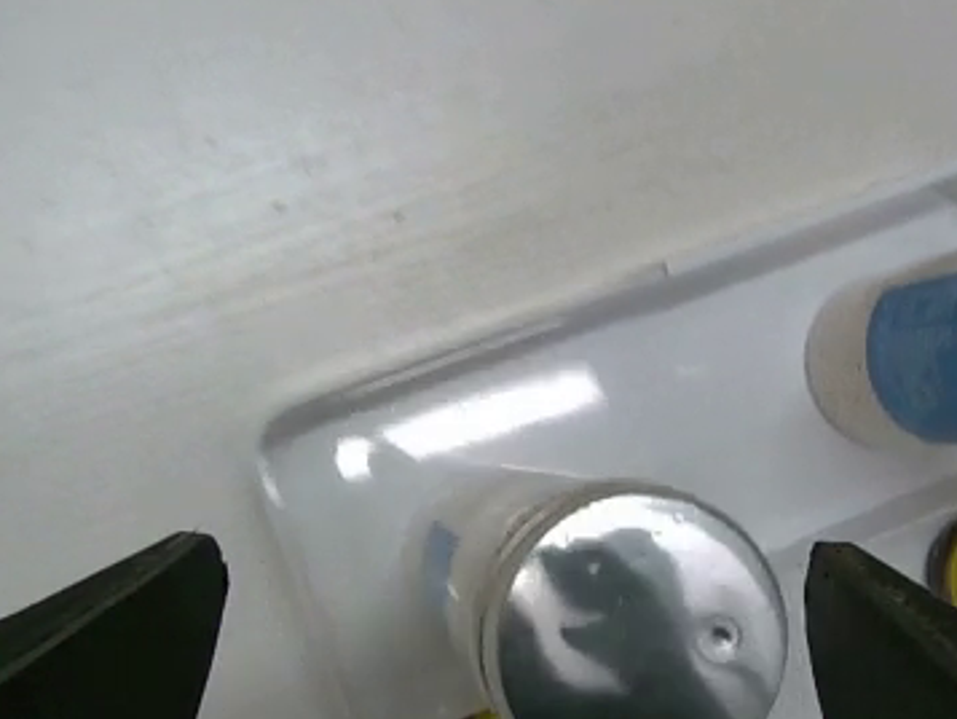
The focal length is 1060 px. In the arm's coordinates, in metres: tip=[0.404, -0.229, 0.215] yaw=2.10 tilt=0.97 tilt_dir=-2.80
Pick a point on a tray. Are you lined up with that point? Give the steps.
Tray: pixel (312, 492)
Where the gripper would land if lowered vertically: (378, 532)
Offset right in the image ≈ -0.021 m
Offset up in the image ≈ 0.012 m
Image right, in the arm's axes = (cos(yaw), sin(yaw)) = (cos(2.10), sin(2.10)) = (-0.505, 0.863)
Image up, in the arm's axes = (-sin(yaw), cos(yaw)) = (-0.863, -0.505)
Move = offset right · image right + offset up · image up = -0.021 · (-0.505, 0.863) + 0.012 · (-0.863, -0.505) = (0.000, -0.024) m
New position = tip + move = (0.404, -0.229) + (0.000, -0.024) = (0.404, -0.253) m
Length of the move = √(0.000² + (-0.024)²) = 0.024 m
Lined up (within 0.02 m)? 0.024 ≥ 0.02, so no
